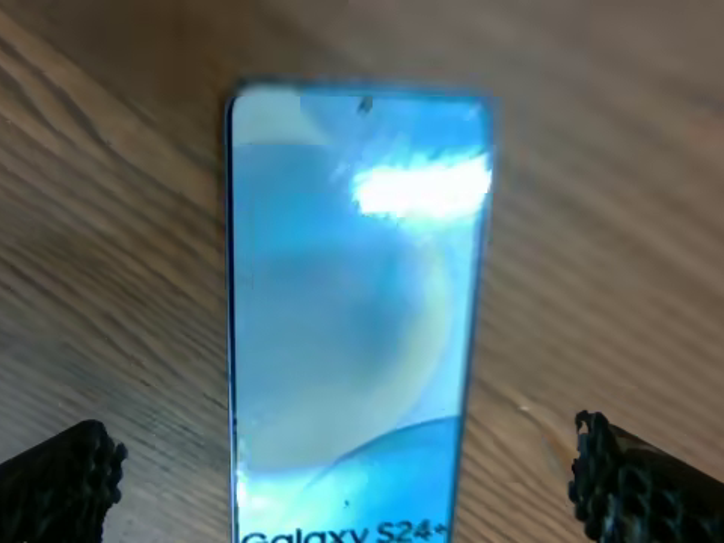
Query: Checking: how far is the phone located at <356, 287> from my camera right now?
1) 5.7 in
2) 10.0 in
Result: 1)
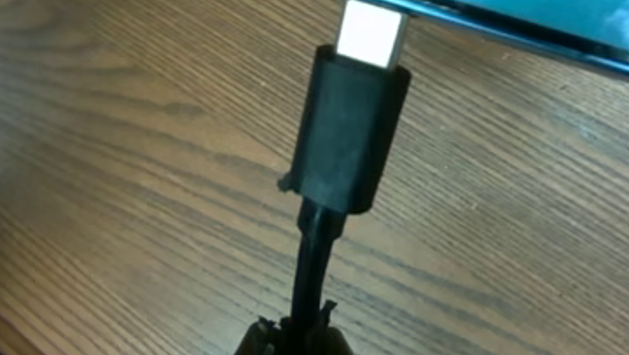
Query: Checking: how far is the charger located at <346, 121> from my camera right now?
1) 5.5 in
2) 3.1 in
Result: 2)
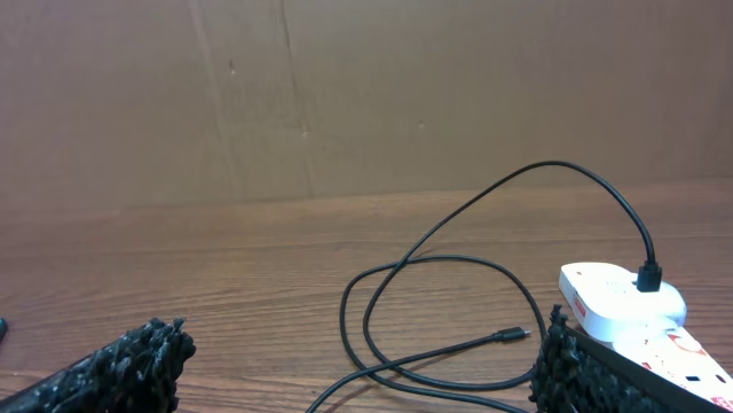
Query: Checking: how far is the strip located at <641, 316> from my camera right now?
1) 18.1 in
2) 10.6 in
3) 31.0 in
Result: 2)
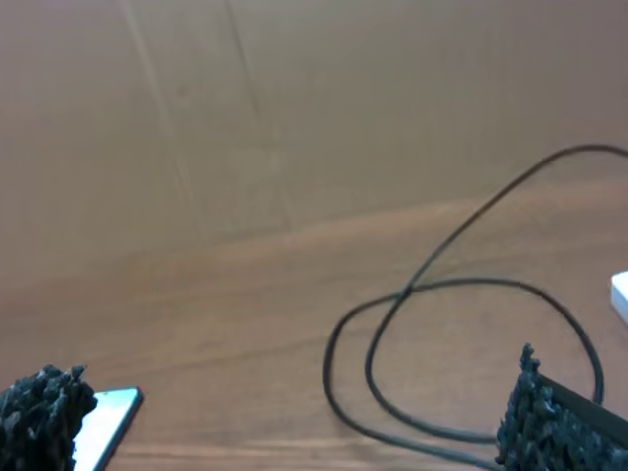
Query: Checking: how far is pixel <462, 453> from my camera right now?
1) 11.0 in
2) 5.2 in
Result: 1)
